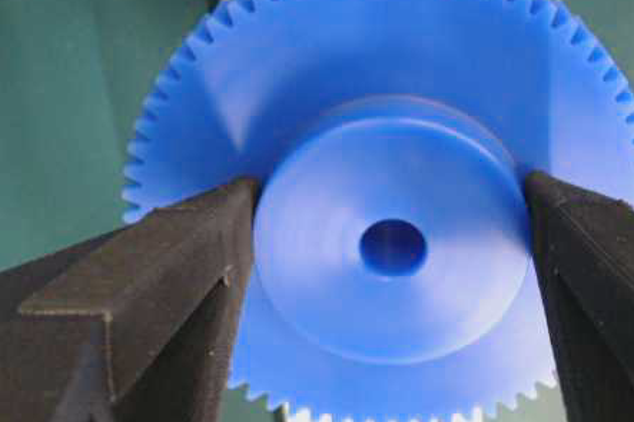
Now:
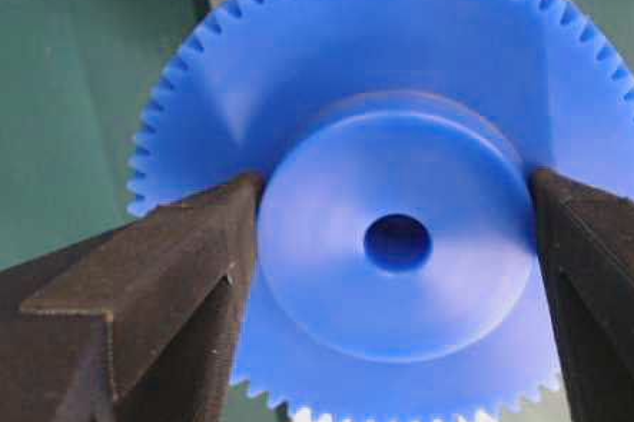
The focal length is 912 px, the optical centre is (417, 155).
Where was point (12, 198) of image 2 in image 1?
[27, 188]
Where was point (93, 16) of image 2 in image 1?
[114, 16]
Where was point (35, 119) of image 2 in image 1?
[53, 113]
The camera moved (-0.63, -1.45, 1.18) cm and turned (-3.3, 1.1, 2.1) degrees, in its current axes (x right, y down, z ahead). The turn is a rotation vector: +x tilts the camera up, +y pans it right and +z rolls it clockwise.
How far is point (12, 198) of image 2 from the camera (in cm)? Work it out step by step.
Same point in image 1: (27, 188)
Lens distortion: small
Without the rotation = (27, 188) rotated by (3.3, -1.1, -2.1) degrees = (7, 150)
Shift in y = 150 - 198 = -48 px
Pixels from centre = 150 - 155 = -5 px
Depth = (focal length * move down - pixels from centre * move ahead) / shift = (912 * (-1.45) - (-5) * 1.18) / (-48) = (-1322.4 - (-5.9)) / (-48) = -1316.5 / (-48) = 27.4 cm
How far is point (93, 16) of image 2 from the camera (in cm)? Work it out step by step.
Same point in image 1: (114, 16)
Lens distortion: small
Without the rotation = (114, 16) rotated by (3.3, -1.1, -2.1) degrees = (85, -28)
Shift in y = -28 - 16 = -44 px
Pixels from centre = -28 - 155 = -183 px
Depth = (focal length * move down - pixels from centre * move ahead) / shift = (912 * (-1.45) - (-183) * 1.18) / (-44) = (-1322.4 - (-215.94)) / (-44) = -1106.46 / (-44) = 25.1 cm
